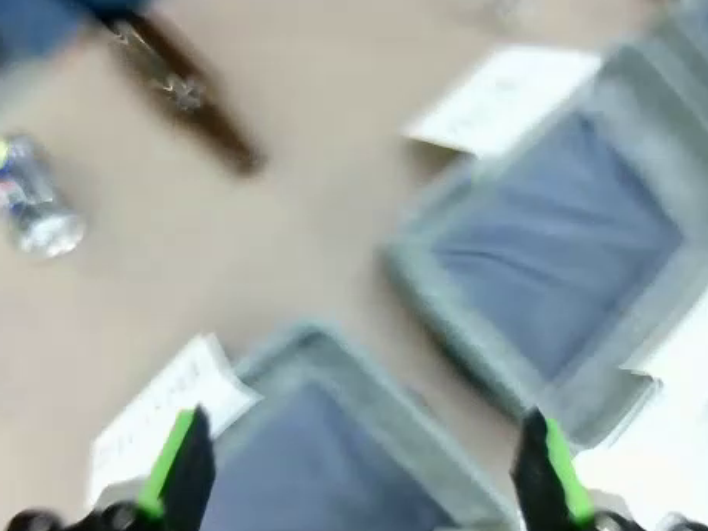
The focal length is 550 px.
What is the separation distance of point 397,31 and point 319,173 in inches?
7.21

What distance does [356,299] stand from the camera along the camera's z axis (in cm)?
46.0

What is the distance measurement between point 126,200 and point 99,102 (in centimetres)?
11.3

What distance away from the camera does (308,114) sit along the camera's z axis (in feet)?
1.639

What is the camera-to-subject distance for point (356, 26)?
533 millimetres

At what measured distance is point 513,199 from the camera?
17.68 inches

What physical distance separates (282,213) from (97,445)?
25.0 centimetres

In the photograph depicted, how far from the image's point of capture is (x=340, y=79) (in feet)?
1.683

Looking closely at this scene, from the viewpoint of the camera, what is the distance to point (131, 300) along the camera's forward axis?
1.436ft

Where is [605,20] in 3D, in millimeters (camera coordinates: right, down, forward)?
(301, -297, 579)

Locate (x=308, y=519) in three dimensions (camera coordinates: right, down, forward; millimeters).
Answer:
(-34, 197, 399)

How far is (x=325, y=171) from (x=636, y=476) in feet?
1.313

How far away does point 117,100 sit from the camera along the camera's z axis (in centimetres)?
48.6

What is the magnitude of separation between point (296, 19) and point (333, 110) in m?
0.116

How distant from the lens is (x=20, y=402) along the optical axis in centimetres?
40.2

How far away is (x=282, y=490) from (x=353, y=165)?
283mm

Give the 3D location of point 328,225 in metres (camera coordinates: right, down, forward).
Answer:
(-0.022, -0.035, 0.474)

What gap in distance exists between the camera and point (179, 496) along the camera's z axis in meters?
0.110
